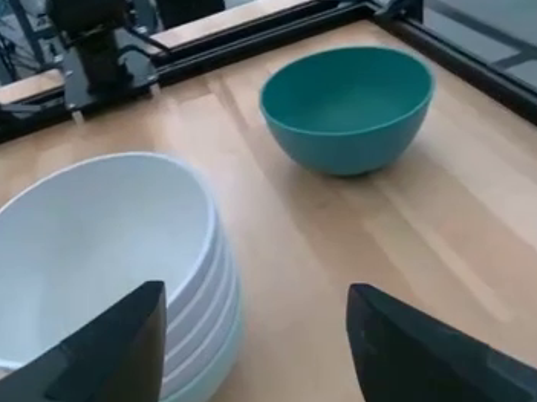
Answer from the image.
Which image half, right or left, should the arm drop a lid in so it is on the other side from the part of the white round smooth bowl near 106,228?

right

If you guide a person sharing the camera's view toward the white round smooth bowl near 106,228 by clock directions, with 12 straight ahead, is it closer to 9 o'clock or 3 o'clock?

9 o'clock

